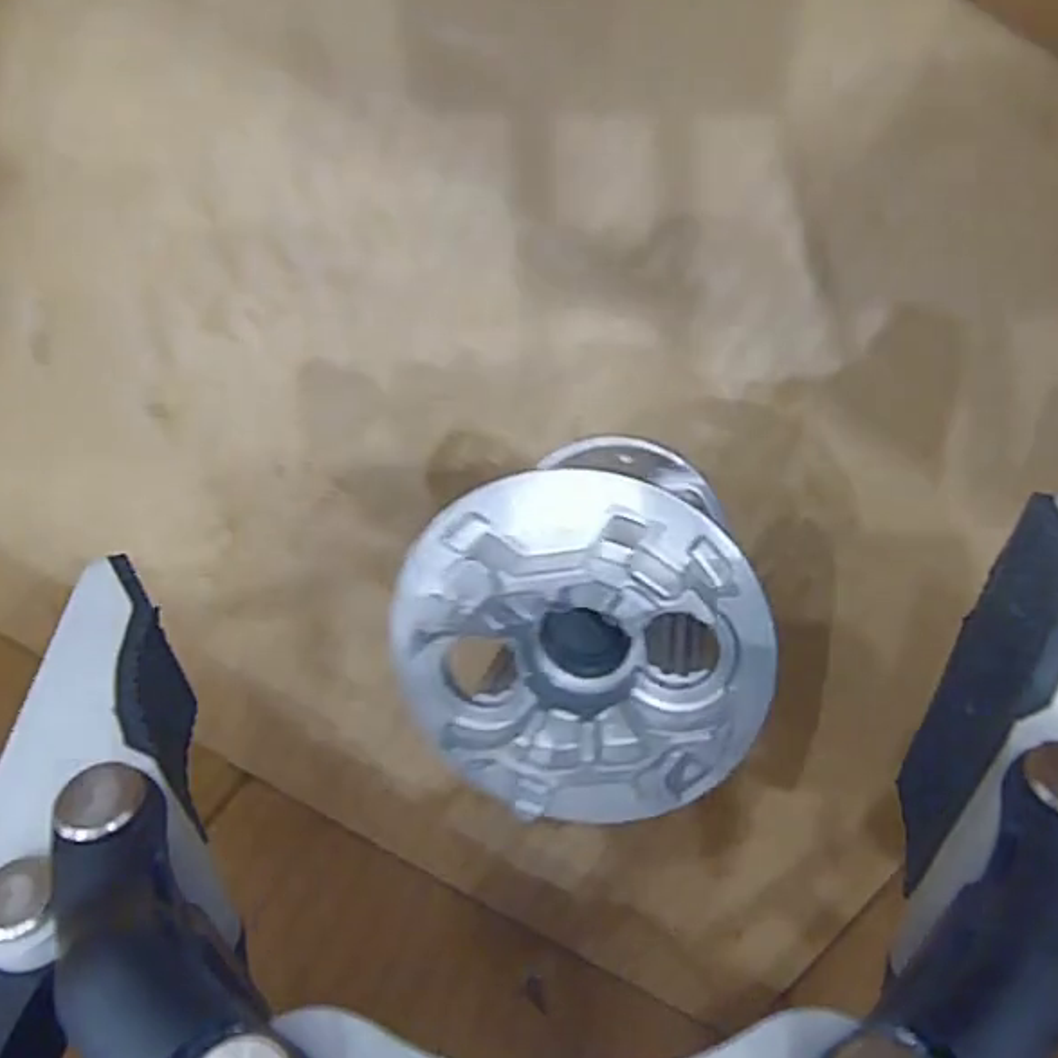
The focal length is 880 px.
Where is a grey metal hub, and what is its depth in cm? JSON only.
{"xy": [602, 586], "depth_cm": 12.9}
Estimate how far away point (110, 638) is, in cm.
9.7
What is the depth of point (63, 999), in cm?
6.8
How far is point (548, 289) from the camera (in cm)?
16.9
